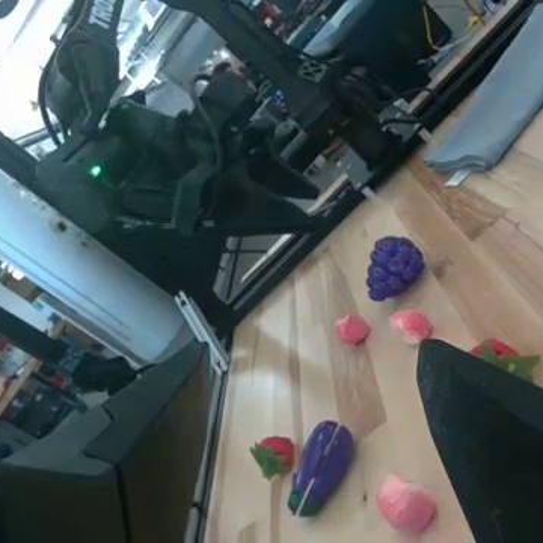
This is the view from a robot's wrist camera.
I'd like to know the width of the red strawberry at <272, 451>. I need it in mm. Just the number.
34

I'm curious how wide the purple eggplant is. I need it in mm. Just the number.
32

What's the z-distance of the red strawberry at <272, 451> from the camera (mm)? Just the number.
429

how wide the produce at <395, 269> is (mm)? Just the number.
51

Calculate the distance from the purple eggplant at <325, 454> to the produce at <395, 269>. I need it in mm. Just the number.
179

